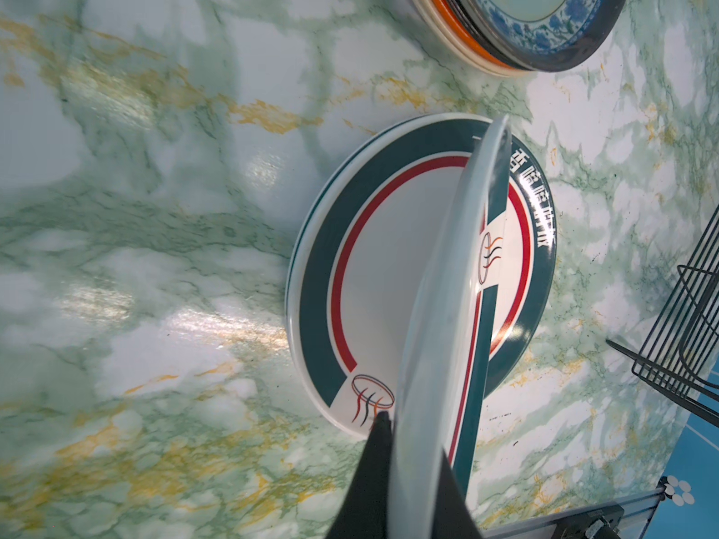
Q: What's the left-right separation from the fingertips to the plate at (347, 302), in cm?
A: Left: 2.5 cm
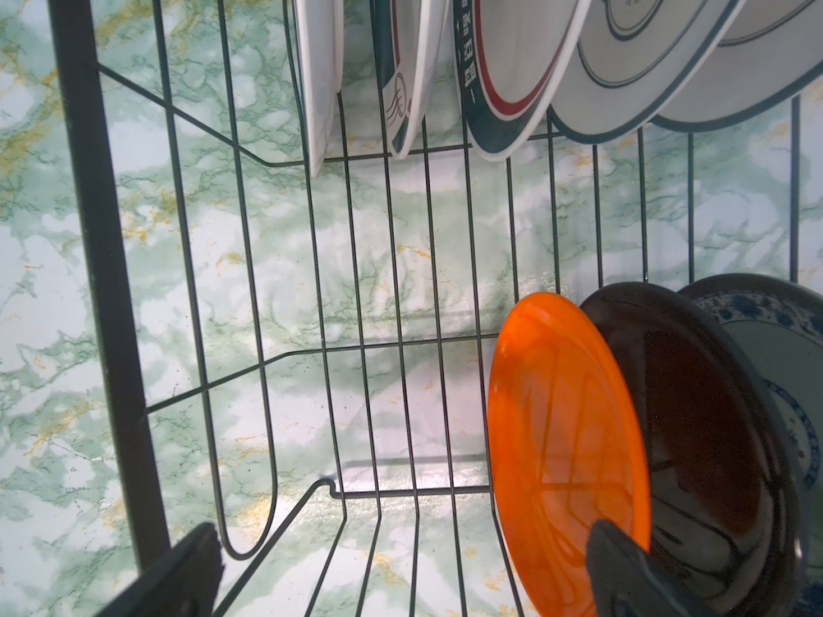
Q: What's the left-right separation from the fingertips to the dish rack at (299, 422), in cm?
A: Left: 7.3 cm
